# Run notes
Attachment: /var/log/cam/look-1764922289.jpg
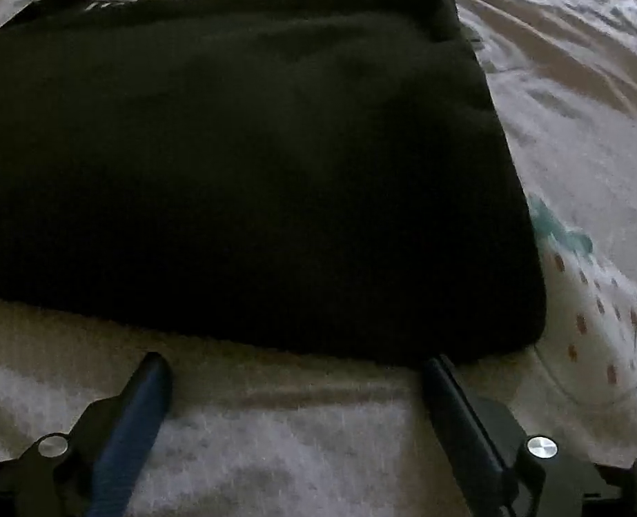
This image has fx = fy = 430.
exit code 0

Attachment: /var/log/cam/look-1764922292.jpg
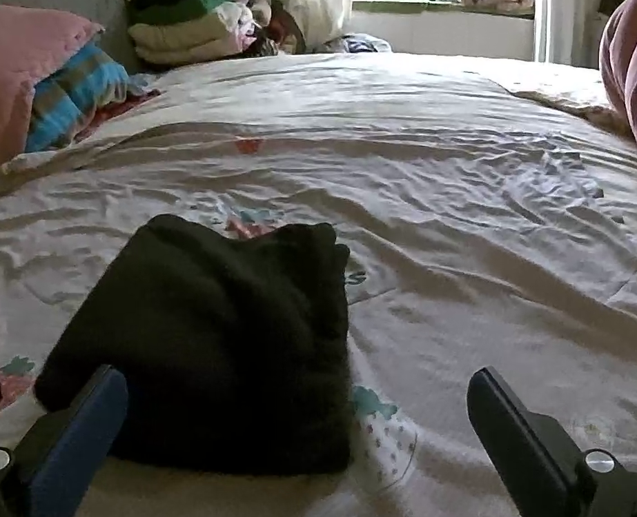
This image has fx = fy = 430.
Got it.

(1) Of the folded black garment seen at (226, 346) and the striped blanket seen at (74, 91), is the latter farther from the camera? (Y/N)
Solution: Y
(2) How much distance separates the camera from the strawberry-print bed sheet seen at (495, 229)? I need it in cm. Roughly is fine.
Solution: approx. 42 centimetres
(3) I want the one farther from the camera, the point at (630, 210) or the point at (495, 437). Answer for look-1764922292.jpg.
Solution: the point at (630, 210)
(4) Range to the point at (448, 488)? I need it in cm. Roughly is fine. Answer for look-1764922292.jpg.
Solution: approx. 20 centimetres
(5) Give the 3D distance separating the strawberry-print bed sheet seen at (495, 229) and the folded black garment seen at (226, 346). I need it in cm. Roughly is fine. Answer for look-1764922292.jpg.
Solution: approx. 31 centimetres
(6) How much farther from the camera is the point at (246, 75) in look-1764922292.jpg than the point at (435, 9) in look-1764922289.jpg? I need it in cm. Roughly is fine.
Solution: 111 centimetres
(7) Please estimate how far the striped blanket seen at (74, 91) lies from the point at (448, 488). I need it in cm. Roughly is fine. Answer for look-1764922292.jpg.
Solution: approx. 99 centimetres
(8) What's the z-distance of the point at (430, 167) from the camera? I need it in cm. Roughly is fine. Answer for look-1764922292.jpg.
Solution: approx. 56 centimetres
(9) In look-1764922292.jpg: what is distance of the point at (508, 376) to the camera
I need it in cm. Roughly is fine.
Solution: approx. 27 centimetres
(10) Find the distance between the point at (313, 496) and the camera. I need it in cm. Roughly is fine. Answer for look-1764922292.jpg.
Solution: approx. 21 centimetres
